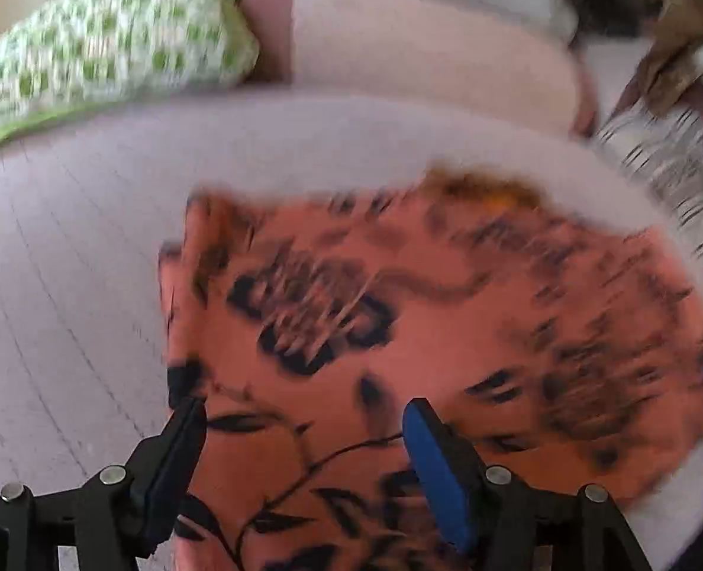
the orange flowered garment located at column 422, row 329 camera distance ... 7.3 in
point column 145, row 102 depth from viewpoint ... 16.1 in
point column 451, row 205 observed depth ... 11.1 in
